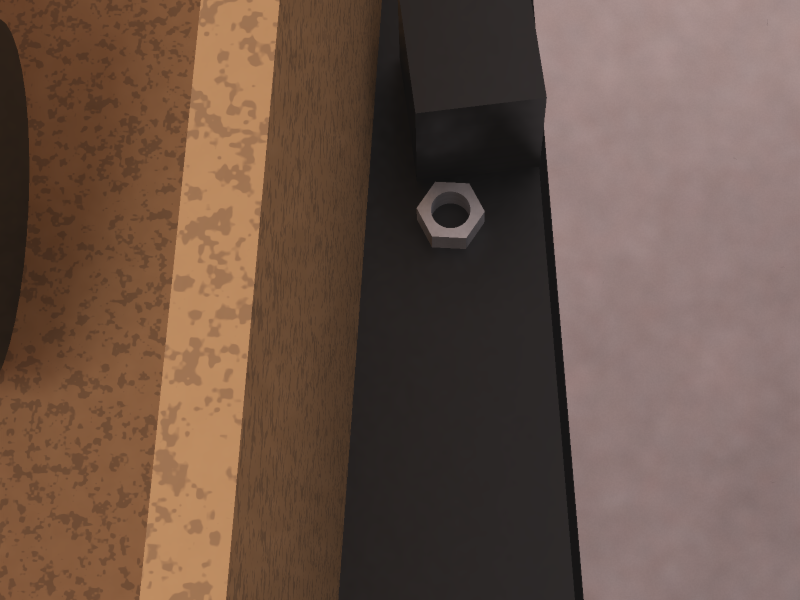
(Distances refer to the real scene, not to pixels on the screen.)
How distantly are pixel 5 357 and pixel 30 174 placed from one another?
0.149 feet

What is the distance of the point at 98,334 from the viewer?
19.50 inches

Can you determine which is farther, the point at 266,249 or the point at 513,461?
the point at 513,461

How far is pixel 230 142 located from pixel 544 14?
3.183 ft

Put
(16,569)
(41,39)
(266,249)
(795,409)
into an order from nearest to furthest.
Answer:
(266,249) < (16,569) < (41,39) < (795,409)

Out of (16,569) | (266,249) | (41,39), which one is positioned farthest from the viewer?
(41,39)

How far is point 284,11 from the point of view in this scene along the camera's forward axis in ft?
0.940

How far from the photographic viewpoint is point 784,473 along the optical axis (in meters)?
1.141

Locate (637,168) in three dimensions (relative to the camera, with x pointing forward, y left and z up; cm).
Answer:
(119.8, -12.3, 6.8)

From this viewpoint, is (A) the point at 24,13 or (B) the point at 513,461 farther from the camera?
(A) the point at 24,13

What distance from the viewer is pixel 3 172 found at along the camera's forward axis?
475 millimetres

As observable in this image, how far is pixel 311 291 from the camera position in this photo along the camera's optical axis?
35.7cm

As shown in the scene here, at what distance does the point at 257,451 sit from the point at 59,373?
0.218 m

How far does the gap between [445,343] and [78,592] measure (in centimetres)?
9.4

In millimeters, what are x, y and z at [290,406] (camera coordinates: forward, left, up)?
(328, 16, -15)

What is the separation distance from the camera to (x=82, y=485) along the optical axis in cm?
48.4

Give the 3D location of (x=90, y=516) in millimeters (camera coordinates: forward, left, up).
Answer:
(482, 65, -45)

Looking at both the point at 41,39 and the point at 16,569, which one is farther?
the point at 41,39

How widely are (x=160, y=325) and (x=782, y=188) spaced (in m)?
0.743

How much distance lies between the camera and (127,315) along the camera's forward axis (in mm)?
497

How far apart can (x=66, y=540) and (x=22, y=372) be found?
0.039m

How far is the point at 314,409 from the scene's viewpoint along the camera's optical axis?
37.7cm

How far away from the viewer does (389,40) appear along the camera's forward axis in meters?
0.521
